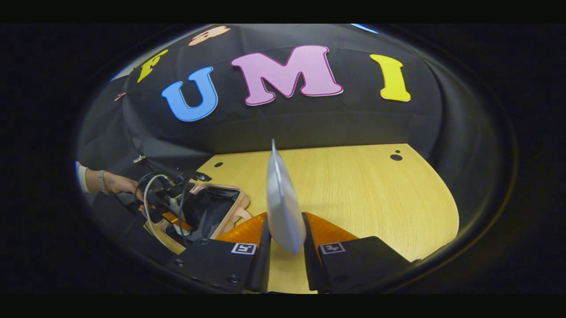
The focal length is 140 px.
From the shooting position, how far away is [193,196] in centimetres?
40.4

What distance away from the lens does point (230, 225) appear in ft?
1.006

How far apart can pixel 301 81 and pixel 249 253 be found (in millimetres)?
540

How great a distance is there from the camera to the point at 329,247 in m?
0.068

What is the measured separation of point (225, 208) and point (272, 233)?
13.94 inches

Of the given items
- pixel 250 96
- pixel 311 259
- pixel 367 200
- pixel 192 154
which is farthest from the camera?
pixel 192 154

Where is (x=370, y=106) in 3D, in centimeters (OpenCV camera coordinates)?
(36.4, -30.0, 39.8)

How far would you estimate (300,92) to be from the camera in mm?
421

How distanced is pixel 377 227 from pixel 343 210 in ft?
0.388

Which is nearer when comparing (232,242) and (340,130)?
(232,242)

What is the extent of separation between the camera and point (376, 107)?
0.389 metres

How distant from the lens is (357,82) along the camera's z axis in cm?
32.8

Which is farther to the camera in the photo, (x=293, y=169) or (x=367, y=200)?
(x=293, y=169)

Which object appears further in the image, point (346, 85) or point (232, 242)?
point (346, 85)

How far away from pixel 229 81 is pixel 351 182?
0.635 metres

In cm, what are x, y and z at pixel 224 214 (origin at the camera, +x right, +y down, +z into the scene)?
(-18.9, 16.3, 37.6)

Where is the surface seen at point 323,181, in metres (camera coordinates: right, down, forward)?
(0.131, 0.043, 0.424)

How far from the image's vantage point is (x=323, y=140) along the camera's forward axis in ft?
1.915

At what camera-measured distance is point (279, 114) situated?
0.509m

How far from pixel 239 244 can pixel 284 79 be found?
53.5cm

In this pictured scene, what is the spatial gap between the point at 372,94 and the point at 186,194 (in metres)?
0.864

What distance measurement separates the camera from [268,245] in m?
0.085

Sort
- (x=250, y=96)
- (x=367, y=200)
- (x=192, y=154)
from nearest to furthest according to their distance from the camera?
(x=367, y=200), (x=250, y=96), (x=192, y=154)
